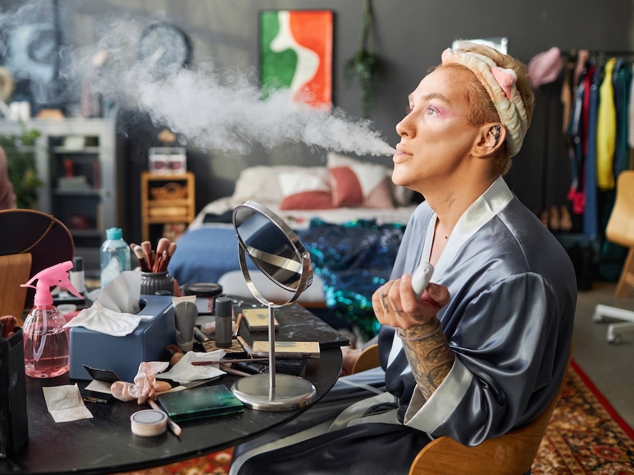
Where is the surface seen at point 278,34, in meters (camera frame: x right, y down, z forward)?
(-0.36, -1.87, 5.82)

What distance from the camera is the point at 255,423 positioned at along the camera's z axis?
1.11 m

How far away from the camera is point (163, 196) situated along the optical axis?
5.77m

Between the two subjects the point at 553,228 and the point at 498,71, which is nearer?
the point at 498,71

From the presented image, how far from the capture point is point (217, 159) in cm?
603

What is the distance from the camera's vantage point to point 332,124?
352cm

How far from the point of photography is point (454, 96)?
53.4 inches

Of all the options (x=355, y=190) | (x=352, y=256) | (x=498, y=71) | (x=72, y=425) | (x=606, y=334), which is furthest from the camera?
(x=355, y=190)

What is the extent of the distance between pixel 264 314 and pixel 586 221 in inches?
180

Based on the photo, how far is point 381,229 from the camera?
390cm

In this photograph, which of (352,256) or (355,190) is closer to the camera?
(352,256)

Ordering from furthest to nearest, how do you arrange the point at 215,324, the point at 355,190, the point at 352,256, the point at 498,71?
the point at 355,190
the point at 352,256
the point at 215,324
the point at 498,71

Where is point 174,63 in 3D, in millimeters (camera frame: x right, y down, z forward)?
(-1314, -1604, 5828)

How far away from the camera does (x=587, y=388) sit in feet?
10.4

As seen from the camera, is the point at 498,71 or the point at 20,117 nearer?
the point at 498,71

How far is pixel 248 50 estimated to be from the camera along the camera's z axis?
19.3 ft

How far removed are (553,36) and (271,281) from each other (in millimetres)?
5307

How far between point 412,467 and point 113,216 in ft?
16.1

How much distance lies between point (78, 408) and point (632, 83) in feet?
17.6

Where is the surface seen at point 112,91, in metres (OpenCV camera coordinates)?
(-1.86, -1.33, 5.75)

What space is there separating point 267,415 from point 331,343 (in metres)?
0.39

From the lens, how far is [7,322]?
109 cm

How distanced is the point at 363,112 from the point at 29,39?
125 inches
